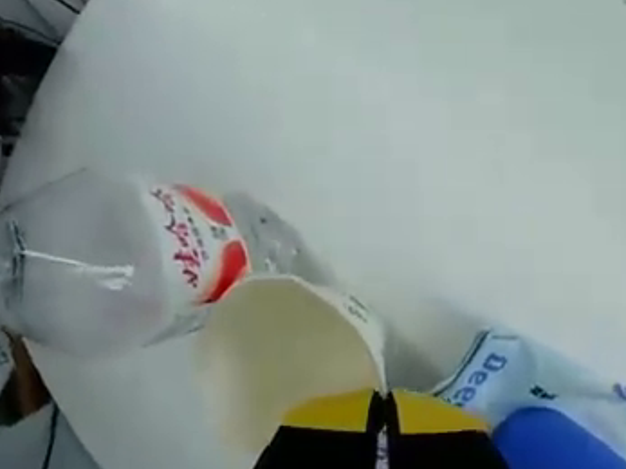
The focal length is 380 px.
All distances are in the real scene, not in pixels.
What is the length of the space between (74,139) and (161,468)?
0.957 feet

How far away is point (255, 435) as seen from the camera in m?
0.125

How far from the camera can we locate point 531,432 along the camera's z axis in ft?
0.488

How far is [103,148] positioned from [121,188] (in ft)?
0.715

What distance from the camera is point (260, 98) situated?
222 mm

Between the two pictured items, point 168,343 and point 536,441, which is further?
point 168,343

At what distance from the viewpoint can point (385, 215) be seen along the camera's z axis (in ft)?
0.628

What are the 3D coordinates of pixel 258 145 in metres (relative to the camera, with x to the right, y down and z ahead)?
(-0.033, -0.052, 0.220)

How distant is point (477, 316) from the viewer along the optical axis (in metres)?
0.173

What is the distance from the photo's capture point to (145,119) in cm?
26.0

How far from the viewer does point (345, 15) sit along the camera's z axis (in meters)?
0.203

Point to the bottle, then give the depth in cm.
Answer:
(127, 271), 9.5 cm

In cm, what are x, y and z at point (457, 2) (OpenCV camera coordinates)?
(7.8, -13.4, 17.8)

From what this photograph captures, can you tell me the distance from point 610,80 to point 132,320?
24.2cm

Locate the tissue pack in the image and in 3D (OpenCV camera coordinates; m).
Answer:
(578, 448), at (0.130, 0.114, 0.138)

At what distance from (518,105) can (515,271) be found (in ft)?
0.281

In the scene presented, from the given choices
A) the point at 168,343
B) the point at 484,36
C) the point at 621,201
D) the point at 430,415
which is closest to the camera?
the point at 430,415

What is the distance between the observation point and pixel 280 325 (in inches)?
4.71

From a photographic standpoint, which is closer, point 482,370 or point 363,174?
point 482,370
